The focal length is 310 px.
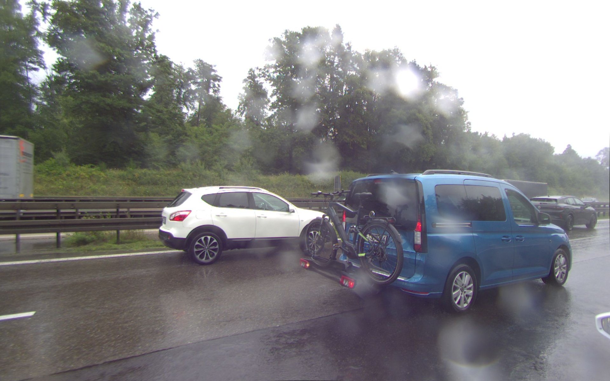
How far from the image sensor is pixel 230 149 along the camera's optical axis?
4683cm

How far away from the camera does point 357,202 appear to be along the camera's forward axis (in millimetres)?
3601

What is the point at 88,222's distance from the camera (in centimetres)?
809

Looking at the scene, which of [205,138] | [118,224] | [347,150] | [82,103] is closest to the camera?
[118,224]

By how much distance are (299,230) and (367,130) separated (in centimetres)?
5567

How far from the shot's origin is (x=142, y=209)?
6073mm

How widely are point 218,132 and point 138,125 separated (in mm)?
14734

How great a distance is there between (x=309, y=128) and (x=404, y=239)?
48430 mm

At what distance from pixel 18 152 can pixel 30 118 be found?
24449 millimetres

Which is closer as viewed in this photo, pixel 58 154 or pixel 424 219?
pixel 424 219

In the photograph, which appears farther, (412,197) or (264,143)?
(264,143)

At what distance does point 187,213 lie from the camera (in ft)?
20.7

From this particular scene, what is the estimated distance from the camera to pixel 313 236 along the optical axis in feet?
14.4

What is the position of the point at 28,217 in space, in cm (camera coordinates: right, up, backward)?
(-791, -66, -886)

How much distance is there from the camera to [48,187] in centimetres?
1691

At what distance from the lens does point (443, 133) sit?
2809 inches

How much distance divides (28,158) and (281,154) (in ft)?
126

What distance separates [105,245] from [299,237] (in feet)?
20.2

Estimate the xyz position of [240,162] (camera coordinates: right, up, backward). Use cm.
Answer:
(-996, 435, -4631)

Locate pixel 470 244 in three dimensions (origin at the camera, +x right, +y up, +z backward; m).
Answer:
(2.14, -0.65, -4.11)

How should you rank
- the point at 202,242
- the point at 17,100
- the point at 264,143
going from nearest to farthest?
the point at 202,242 → the point at 17,100 → the point at 264,143

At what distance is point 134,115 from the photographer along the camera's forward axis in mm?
36455
